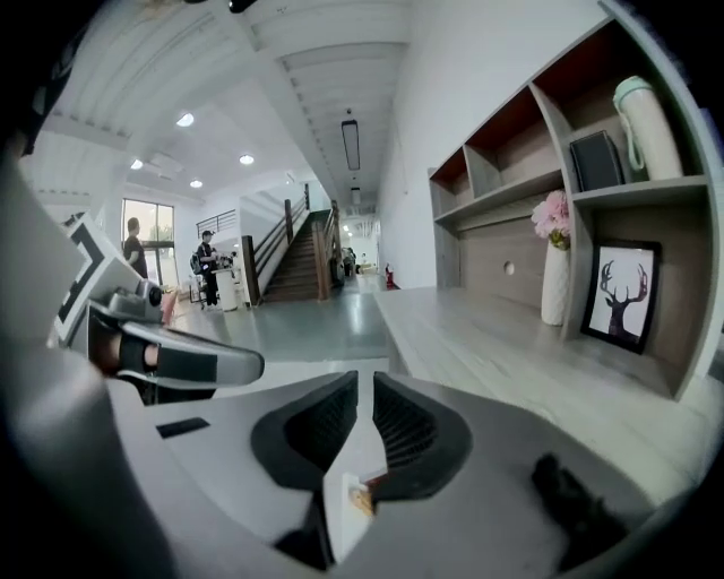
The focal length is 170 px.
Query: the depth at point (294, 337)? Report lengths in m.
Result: 1.46m
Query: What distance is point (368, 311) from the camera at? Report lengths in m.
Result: 2.03m
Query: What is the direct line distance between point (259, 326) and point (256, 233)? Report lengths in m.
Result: 2.18m
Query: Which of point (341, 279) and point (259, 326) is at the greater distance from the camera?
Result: point (341, 279)
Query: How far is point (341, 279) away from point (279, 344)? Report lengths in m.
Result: 2.61m
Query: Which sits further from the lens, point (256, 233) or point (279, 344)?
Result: point (256, 233)
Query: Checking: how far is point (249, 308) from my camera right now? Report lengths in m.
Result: 2.69m
